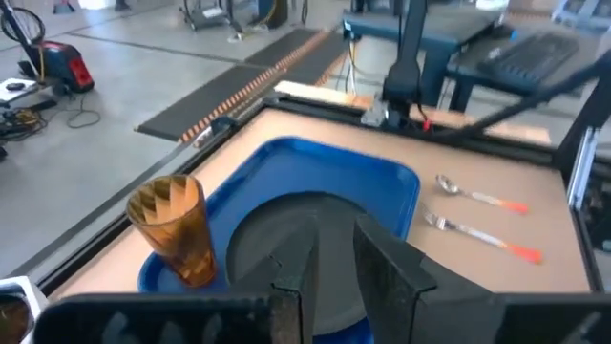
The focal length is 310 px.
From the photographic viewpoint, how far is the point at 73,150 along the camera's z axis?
79.08 inches

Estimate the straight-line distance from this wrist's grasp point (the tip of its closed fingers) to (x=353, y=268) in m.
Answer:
0.385

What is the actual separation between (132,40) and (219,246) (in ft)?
12.997

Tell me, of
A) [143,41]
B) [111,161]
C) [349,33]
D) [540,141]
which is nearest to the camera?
[540,141]

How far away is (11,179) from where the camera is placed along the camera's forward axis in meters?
1.810

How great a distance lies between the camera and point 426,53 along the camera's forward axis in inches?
37.49

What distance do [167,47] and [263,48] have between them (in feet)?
3.552

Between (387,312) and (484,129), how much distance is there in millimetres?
750

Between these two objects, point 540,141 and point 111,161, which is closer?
point 540,141

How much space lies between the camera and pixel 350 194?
61.6 cm

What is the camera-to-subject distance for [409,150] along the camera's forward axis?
72.3cm

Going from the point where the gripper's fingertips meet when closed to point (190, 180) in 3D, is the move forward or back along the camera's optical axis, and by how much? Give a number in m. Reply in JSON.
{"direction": "forward", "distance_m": 0.300}

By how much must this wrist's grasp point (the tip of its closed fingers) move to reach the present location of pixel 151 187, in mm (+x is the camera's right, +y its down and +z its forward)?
(-216, -3, 295)

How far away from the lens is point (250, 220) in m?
0.524

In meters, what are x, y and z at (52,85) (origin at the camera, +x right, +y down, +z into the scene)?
(-2.053, -0.721, 2.448)

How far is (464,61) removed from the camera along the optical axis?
0.965 metres

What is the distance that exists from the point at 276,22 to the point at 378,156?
3.734 meters

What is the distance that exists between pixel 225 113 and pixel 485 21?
1779 millimetres

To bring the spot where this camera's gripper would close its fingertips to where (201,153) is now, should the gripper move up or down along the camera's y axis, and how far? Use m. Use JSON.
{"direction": "up", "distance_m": 0.068}

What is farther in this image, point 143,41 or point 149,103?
point 143,41

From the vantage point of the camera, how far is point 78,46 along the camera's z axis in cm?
341.6

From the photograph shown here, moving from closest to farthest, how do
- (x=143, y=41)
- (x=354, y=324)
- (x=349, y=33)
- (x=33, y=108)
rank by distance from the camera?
(x=354, y=324)
(x=349, y=33)
(x=33, y=108)
(x=143, y=41)

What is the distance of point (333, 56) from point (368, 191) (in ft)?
9.312

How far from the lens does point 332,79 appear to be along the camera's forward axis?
2.745 meters

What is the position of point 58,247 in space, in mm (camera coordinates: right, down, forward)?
(-1181, 338, 1445)

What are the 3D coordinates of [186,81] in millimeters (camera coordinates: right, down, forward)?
(-1083, -835, 2739)

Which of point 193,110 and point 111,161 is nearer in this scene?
point 111,161
